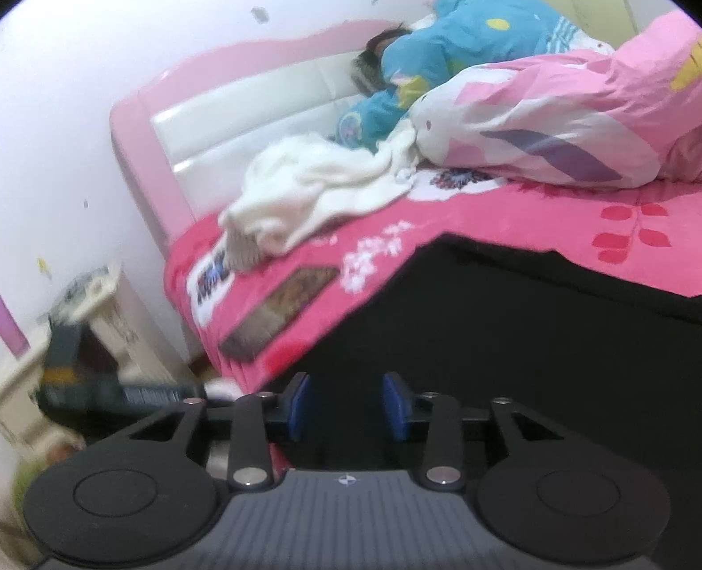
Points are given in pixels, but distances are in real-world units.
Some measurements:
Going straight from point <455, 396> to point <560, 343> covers 9.0 cm.
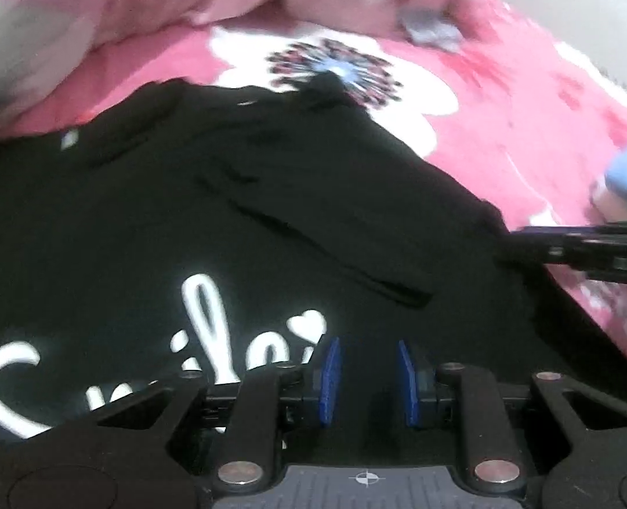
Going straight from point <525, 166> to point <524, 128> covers 7.7 cm.
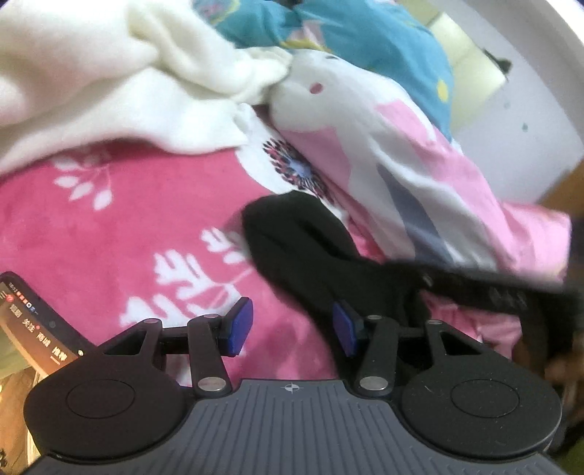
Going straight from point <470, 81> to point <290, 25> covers 184.5 cm.
